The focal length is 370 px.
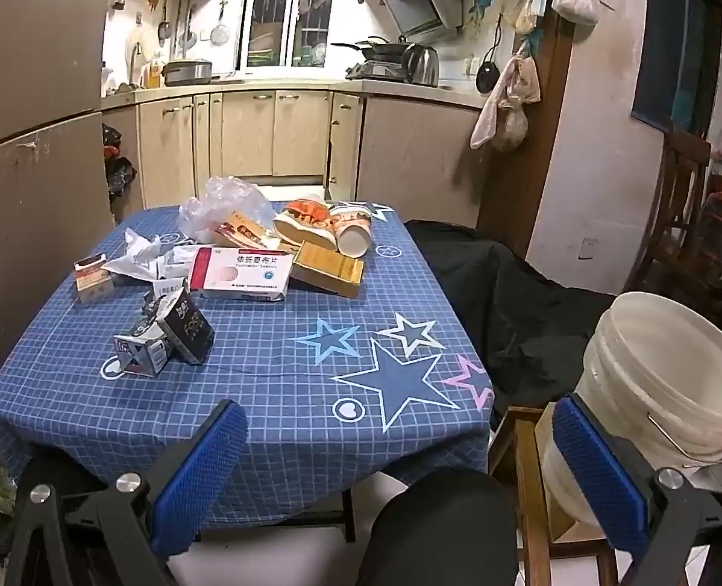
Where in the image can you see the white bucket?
(668, 385)

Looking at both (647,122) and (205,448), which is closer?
(205,448)

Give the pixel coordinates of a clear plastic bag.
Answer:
(222,207)

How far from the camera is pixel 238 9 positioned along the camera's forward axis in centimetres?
218.3

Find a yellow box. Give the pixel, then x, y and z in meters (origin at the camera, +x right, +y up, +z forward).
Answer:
(331, 267), at (-0.036, 0.031, 0.447)

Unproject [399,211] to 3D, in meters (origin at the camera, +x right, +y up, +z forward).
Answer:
(0.143, 0.306, 1.357)

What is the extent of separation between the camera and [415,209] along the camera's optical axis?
1.36 meters

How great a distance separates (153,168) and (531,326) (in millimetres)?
1463

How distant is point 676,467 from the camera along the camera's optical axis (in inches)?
9.55

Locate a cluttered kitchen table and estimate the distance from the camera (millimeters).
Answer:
(253, 403), 302 millimeters

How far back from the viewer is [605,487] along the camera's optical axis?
6.4 cm

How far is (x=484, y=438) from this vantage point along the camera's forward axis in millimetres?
314

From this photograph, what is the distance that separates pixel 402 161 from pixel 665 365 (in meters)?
1.07

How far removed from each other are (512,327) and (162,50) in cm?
288.4

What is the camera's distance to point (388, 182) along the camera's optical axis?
4.243 ft

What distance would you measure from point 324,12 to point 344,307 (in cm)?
309.4

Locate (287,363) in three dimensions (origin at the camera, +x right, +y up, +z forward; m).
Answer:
(-0.071, -0.067, 0.346)

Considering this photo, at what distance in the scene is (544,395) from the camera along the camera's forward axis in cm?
78.9

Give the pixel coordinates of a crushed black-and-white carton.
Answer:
(140, 355)

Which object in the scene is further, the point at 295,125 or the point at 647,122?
the point at 295,125

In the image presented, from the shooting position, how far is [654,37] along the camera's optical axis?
2.602 feet

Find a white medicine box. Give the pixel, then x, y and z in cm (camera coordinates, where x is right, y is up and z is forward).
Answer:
(243, 274), at (-14.2, 2.3, 43.0)

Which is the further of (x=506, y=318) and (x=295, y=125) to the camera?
(x=295, y=125)
